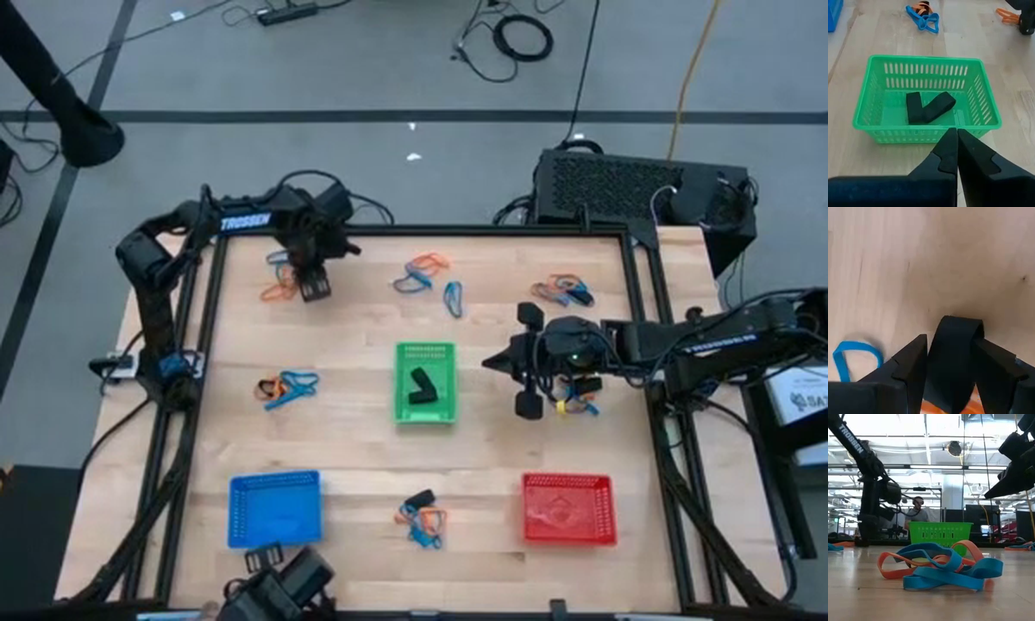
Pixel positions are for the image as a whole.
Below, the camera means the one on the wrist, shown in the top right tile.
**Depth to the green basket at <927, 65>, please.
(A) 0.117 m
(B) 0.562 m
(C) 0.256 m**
(C)

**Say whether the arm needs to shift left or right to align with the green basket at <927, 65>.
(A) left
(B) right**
(A)

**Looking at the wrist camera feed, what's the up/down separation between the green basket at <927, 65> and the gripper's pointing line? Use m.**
up by 0.015 m

